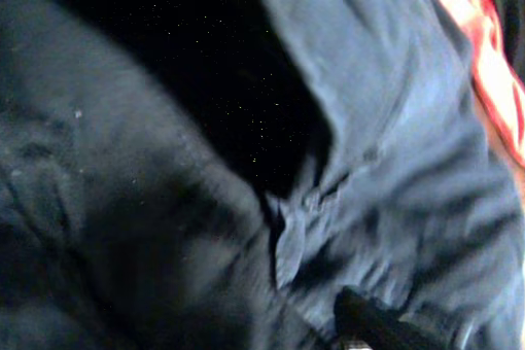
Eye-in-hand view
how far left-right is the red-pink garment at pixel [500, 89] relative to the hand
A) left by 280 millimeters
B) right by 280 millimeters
B)
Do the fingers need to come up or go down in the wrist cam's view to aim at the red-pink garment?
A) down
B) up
B)
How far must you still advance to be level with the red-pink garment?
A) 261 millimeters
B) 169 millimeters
A)
